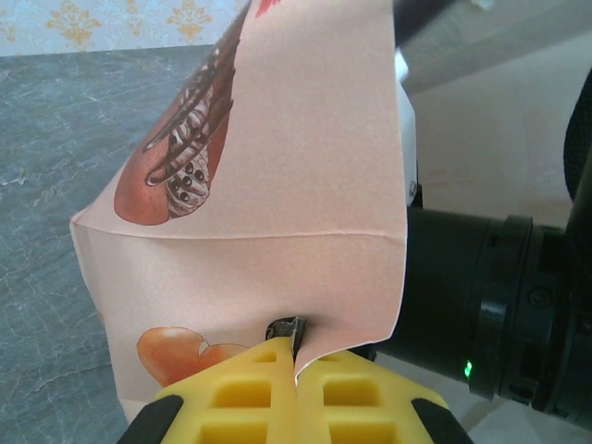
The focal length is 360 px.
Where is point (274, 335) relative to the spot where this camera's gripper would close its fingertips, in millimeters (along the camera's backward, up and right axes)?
(-4, 5, -6)

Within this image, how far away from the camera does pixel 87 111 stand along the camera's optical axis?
41.6 centimetres

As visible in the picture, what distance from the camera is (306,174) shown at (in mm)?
79

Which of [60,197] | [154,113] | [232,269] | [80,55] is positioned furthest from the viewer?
[80,55]

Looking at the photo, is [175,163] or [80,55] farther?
[80,55]

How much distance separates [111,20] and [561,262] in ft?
1.80

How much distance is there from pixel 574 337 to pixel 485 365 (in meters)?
0.02

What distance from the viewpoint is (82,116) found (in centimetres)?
41.1

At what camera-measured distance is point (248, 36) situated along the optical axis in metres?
0.08

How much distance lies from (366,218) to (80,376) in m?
0.27

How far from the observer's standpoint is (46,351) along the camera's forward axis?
0.27m

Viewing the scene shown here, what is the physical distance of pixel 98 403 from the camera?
252mm

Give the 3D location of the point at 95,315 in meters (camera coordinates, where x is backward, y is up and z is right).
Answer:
(-0.286, -0.074, -0.155)

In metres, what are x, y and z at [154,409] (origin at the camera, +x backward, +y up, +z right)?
(-0.060, -0.031, -0.023)

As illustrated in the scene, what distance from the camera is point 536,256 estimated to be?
9.5 centimetres

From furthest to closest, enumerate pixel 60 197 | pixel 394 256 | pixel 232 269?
1. pixel 60 197
2. pixel 232 269
3. pixel 394 256

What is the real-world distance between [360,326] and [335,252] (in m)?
0.02

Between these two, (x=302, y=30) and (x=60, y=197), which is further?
(x=60, y=197)

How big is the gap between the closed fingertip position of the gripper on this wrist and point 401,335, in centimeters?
3.8

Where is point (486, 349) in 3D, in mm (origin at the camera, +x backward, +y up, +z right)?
(-96, -33, 52)

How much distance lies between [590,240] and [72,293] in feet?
1.08

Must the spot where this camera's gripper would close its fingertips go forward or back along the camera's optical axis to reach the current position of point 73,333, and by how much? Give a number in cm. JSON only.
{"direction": "forward", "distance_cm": 18.2}

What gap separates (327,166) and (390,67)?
0.073 ft

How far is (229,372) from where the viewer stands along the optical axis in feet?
0.24

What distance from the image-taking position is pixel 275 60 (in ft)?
0.25

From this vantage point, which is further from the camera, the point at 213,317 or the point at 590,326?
the point at 213,317

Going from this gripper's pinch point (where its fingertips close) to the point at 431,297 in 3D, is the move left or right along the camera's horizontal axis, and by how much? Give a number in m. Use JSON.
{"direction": "right", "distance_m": 0.040}
